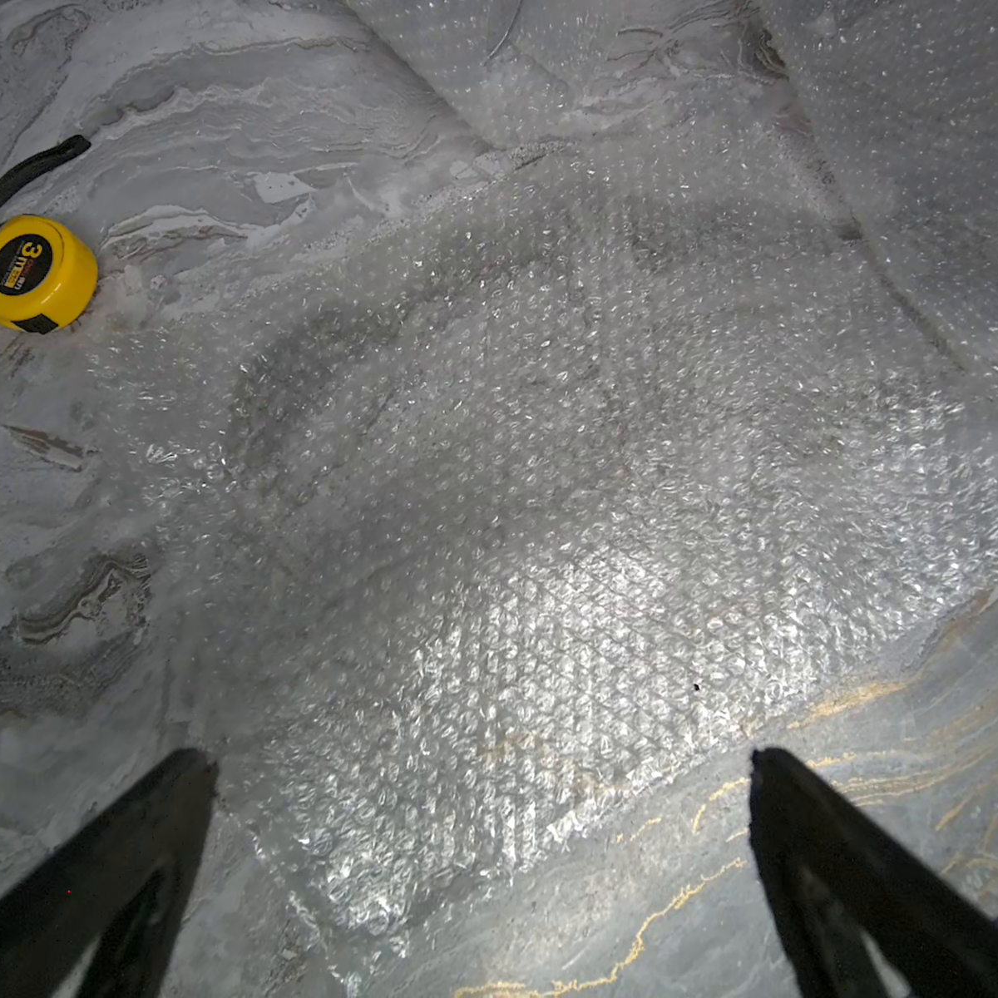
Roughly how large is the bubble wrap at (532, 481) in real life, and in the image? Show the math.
Physical size ≈ 41.3 cm
Edges: (191, 671), (883, 288)
Size in the image = √((883 - 191)² + (671 - 288)²) = 791 px
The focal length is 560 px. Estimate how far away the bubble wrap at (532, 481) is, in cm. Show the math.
Distance from the camera = focal length · physical size / size in the image = 560 · 41.3 / 791 = 29.2 cm
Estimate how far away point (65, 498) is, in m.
0.296
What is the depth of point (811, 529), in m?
0.282
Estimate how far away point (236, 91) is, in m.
0.353
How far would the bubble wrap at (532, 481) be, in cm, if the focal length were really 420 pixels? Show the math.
Distance from the camera = focal length · physical size / size in the image = 420 · 41.3 / 791 = 21.9 cm
